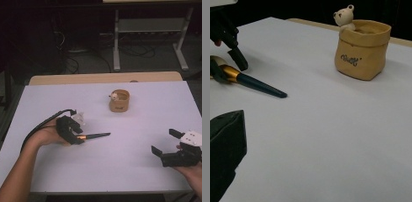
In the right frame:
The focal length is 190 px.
[INFO] estimated width of the tan pot at (x=362, y=51) (m): 0.07
[INFO] the tan pot at (x=362, y=51) camera distance (m): 0.28
